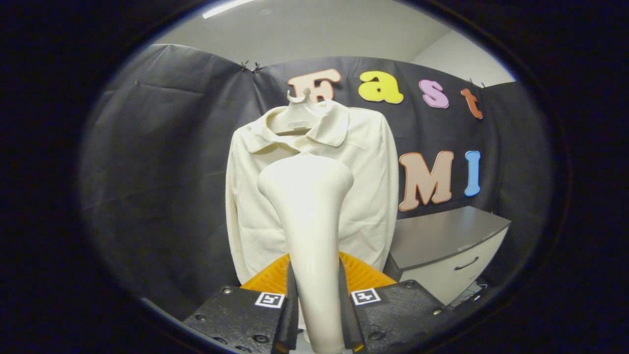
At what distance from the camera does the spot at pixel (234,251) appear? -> 0.35 meters
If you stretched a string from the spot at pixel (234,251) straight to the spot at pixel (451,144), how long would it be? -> 1.09 meters
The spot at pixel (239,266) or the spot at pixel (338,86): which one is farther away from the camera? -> the spot at pixel (338,86)
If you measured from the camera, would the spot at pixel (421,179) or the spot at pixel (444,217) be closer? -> the spot at pixel (444,217)
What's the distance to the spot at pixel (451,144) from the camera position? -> 0.61 meters
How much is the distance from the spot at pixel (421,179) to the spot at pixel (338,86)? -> 0.69 meters
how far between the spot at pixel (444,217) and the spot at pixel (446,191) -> 0.23 meters
